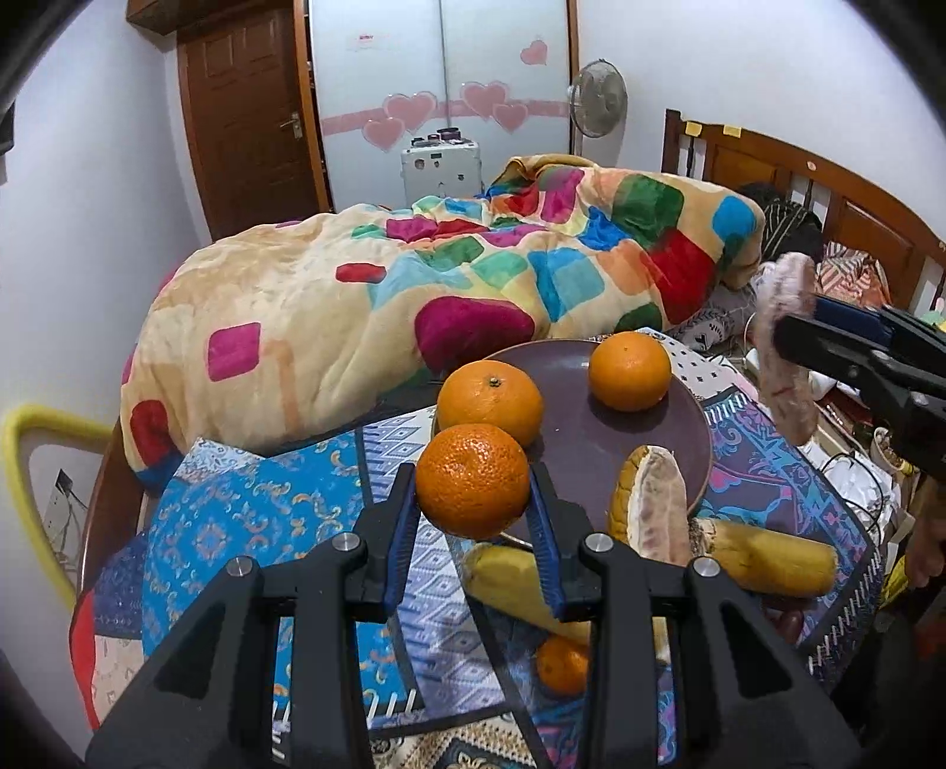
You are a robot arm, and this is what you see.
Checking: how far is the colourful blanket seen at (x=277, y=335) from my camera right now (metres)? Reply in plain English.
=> Along the camera's viewing axis, the colourful blanket seen at (x=277, y=335) is 0.44 m out.
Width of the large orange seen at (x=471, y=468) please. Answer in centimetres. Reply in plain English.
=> The large orange seen at (x=471, y=468) has a width of 3 cm.
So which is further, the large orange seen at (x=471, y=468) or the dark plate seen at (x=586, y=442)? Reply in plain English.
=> When the large orange seen at (x=471, y=468) and the dark plate seen at (x=586, y=442) are compared by camera distance, the farther is the dark plate.
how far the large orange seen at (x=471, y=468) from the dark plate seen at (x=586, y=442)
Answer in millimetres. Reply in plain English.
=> The straight-line distance between the large orange seen at (x=471, y=468) and the dark plate seen at (x=586, y=442) is 167 mm.
